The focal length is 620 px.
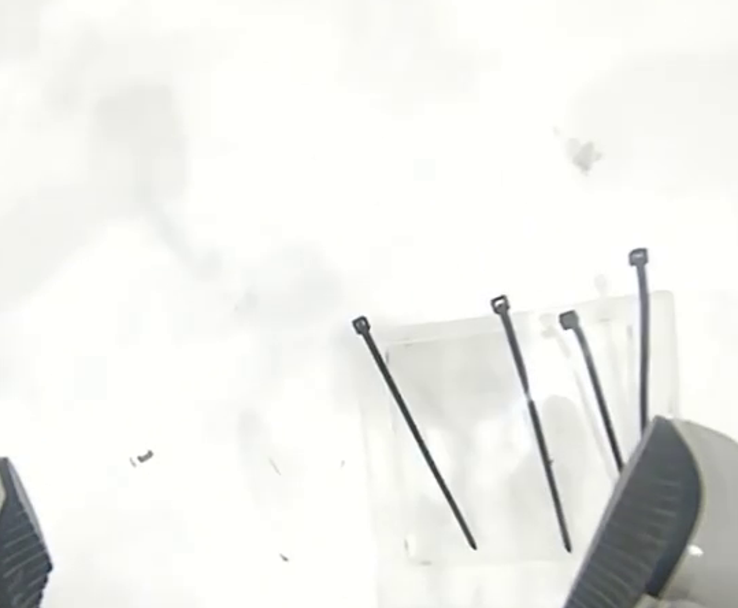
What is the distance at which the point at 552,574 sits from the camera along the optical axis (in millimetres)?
211

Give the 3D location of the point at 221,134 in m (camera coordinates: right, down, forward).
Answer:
(-0.062, -0.065, 0.260)

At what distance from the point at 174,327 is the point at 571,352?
15.7cm

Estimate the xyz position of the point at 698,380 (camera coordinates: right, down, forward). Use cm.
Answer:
(10.9, 2.8, 21.2)

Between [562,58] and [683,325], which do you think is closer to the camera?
[683,325]

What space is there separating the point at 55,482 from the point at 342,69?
21.4cm

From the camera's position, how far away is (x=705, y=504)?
0.083 meters

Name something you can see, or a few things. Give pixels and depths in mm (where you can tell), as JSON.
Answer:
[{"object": "white desk", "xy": [66, 85], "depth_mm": 278}, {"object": "clear sheet", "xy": [466, 577]}]

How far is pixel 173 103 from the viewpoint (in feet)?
0.874

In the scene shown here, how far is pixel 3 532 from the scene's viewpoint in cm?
8.9

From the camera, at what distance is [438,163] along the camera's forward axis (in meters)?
0.240

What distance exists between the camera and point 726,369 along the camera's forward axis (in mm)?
211

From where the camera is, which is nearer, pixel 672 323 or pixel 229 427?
pixel 672 323

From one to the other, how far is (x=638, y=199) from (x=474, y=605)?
154mm

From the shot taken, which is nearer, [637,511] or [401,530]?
[637,511]

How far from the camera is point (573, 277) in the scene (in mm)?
225

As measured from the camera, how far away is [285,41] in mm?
259

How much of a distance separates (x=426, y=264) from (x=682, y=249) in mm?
84
